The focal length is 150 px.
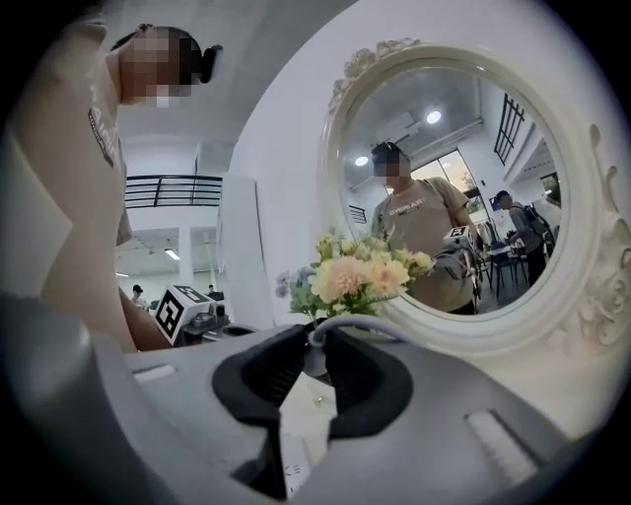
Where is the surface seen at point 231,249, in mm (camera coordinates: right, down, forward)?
(-554, -20, 900)

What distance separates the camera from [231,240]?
91.2 centimetres

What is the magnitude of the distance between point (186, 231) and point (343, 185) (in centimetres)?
323.8

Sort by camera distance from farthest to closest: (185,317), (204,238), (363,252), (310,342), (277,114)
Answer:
(204,238)
(277,114)
(363,252)
(185,317)
(310,342)

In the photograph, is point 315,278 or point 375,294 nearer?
point 375,294

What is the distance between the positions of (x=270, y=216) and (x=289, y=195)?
0.276m

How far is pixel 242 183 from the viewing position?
40.63 inches

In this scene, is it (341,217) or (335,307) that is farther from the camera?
(341,217)

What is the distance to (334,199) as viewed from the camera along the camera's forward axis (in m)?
0.372

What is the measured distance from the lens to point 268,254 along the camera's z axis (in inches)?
35.96

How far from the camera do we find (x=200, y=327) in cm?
16.4

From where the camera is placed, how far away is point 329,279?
0.224m

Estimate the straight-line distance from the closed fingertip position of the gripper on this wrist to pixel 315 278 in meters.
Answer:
0.142

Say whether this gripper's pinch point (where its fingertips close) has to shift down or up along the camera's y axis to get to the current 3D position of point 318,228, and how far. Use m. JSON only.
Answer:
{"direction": "up", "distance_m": 0.124}

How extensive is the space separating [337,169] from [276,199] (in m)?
0.466

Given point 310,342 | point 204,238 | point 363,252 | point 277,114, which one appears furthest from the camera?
point 204,238

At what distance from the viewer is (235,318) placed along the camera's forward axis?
0.811 meters

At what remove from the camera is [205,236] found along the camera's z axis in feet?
10.211

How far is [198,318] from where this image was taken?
173 millimetres

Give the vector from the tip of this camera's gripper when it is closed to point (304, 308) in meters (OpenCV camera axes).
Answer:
(-0.024, 0.096, 0.276)

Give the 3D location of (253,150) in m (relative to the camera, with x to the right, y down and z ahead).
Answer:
(-0.568, -0.932, 1.154)

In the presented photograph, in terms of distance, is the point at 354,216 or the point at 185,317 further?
the point at 354,216

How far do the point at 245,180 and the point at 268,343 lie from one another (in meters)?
1.278

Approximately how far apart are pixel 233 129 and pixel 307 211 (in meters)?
4.324

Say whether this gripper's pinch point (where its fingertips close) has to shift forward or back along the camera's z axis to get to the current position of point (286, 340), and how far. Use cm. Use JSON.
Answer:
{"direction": "back", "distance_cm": 2.3}

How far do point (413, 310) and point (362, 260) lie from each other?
14.5 centimetres

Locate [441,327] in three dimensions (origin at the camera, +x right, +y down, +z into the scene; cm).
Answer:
(21.1, 12.8, 19.2)
